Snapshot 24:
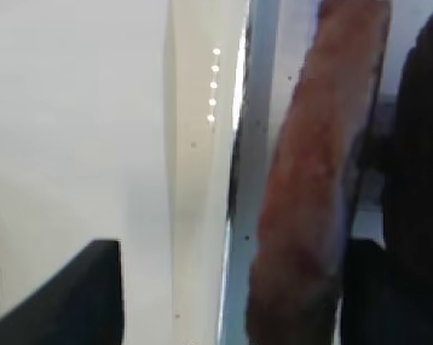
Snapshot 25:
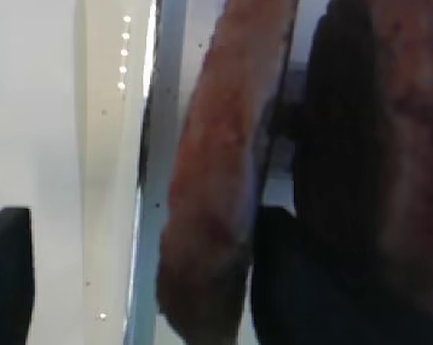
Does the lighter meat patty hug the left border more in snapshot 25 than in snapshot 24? yes
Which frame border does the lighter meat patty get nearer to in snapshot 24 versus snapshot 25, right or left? right
